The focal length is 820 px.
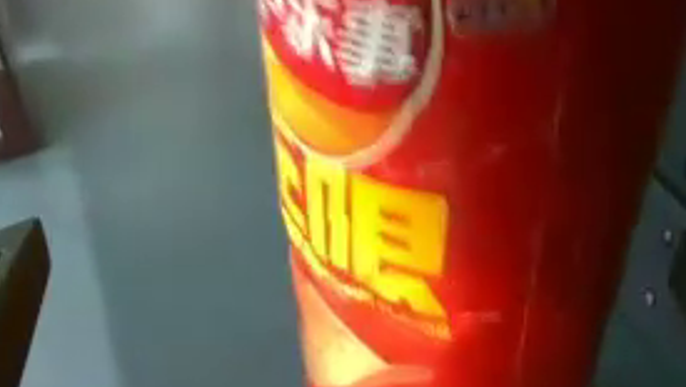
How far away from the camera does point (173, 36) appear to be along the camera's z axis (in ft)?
1.571

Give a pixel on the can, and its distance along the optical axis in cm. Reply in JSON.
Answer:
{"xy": [452, 200], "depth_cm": 11.5}

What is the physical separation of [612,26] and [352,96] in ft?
0.108

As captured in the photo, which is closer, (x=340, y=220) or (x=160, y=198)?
(x=340, y=220)

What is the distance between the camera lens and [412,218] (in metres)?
0.119

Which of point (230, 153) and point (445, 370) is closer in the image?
point (445, 370)

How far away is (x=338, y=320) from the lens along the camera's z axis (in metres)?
0.147

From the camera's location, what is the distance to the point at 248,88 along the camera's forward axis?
1.421 feet

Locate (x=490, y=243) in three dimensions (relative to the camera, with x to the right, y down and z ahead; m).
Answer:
(0.021, 0.007, 0.120)

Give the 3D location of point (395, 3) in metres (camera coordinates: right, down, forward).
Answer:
(0.006, -0.022, 0.099)

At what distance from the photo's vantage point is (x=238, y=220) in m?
0.352

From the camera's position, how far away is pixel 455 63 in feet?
0.334

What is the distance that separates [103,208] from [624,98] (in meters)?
0.291

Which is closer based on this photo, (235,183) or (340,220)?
(340,220)

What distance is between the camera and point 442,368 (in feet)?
0.463

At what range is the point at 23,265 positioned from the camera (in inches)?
4.41

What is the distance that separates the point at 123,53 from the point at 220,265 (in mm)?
187

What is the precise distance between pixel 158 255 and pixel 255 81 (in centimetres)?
13.5
